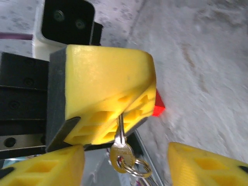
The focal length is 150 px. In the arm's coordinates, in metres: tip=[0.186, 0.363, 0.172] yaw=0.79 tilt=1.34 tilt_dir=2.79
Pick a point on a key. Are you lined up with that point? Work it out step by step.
Key: at (122, 152)
Where the gripper would land if lowered vertically: (126, 150)
Offset right in the picture ≈ 0.016 m (measured parallel to the ground, though from here the point appears left of the landing spot)
Offset up in the picture ≈ -0.006 m
Picture right, in the arm's axes = (cos(yaw), sin(yaw)) = (cos(0.79), sin(0.79)) = (0.704, 0.710)
Picture up, in the arm's axes = (-sin(yaw), cos(yaw)) = (-0.710, 0.704)
Move = offset right × picture right + offset up × picture up = 0.016 × (0.704, 0.710) + (-0.006) × (-0.710, 0.704) = (0.016, 0.007) m
Target = tip + move = (0.186, 0.363) + (0.016, 0.007) = (0.202, 0.370) m
Length of the move = √(0.016² + 0.007²) = 0.017 m
Lined up (within 0.02 m)? 0.017 < 0.02, so yes
